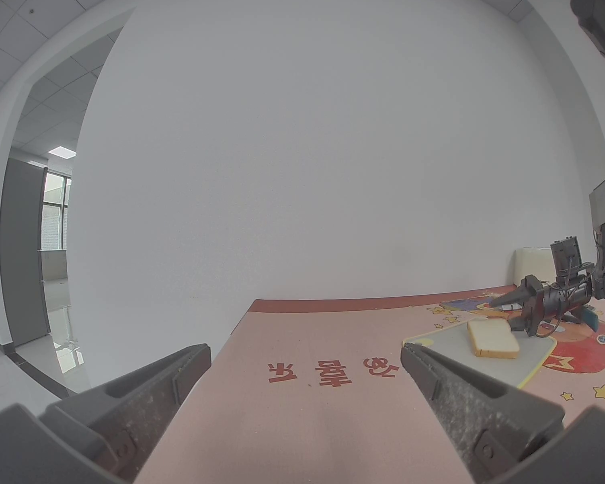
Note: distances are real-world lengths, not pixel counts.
Tell me the distance between the point at column 162, row 86 and the point at column 177, row 259.
The distance is about 655 millimeters.
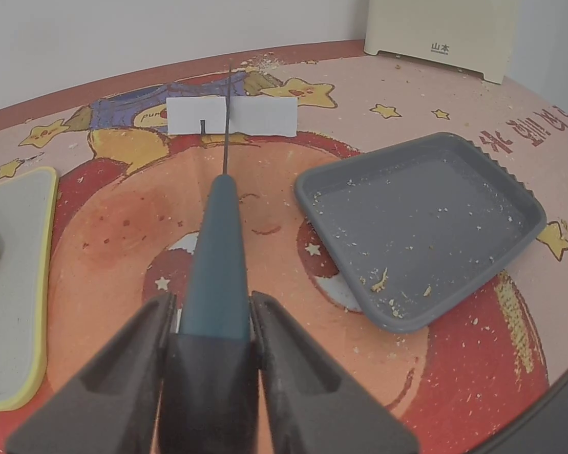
Tell me the distance between the point at column 344, row 206 and the point at column 224, row 69.
The distance is about 285 millimeters.
